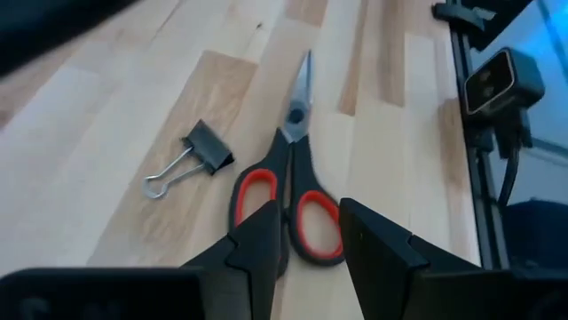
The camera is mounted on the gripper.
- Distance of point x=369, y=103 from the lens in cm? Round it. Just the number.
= 25
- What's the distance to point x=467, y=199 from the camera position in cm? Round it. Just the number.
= 22
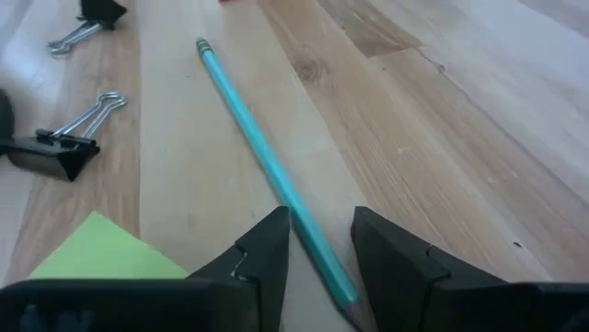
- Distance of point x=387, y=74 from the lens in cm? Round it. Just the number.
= 17
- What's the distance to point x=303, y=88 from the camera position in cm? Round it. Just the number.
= 16
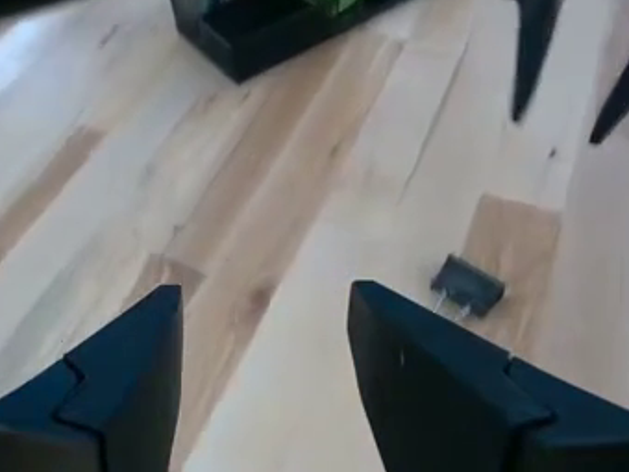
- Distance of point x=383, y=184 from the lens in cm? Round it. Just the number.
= 40
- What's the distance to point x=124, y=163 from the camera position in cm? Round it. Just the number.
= 42
